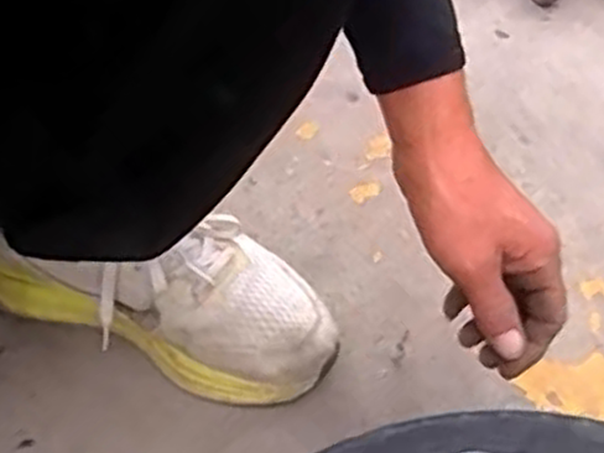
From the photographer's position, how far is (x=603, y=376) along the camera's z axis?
567 millimetres

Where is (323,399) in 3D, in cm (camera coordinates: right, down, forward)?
(1.5, 11.5, 56.3)

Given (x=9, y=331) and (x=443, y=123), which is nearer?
(x=443, y=123)

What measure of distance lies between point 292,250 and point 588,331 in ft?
0.761

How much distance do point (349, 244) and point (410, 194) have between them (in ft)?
0.697

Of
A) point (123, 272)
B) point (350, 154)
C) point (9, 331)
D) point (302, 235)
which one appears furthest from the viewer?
point (350, 154)

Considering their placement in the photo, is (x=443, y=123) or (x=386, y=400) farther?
(x=386, y=400)

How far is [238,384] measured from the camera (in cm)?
54.5

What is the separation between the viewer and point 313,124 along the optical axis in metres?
0.771

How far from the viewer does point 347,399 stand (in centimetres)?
56.3

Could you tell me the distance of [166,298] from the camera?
54.2cm

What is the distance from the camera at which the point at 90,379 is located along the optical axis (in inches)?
22.62

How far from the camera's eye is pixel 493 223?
16.94 inches

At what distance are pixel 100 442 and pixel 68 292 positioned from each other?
0.338 ft

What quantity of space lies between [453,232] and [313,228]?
255mm

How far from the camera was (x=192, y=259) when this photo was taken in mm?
553

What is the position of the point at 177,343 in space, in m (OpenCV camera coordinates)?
(-0.079, 0.076, 0.555)

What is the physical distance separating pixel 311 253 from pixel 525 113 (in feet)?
0.892

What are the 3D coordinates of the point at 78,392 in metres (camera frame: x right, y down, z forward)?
(-0.144, 0.109, 0.566)

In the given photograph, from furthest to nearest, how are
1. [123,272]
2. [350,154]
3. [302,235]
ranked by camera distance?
1. [350,154]
2. [302,235]
3. [123,272]

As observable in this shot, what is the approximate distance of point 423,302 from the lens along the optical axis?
619 mm

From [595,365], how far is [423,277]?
0.143 meters

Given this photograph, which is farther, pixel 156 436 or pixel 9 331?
pixel 9 331
